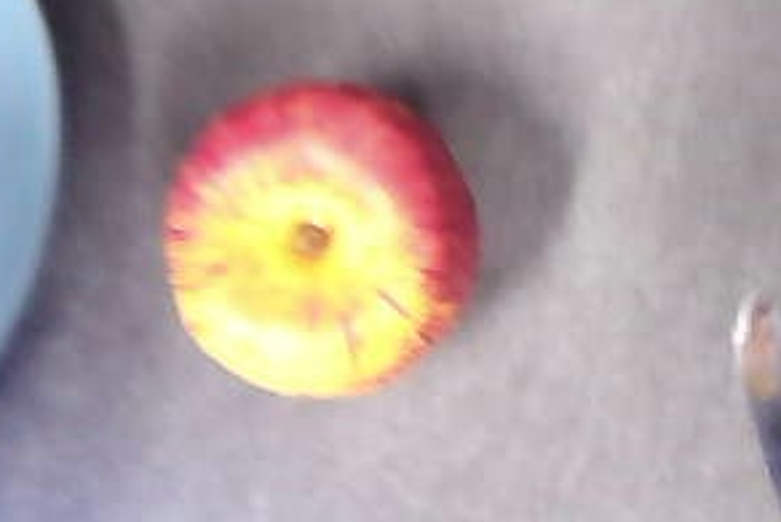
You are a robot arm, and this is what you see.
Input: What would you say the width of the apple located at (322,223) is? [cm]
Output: 6.9 cm
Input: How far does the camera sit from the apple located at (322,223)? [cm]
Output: 26.0 cm
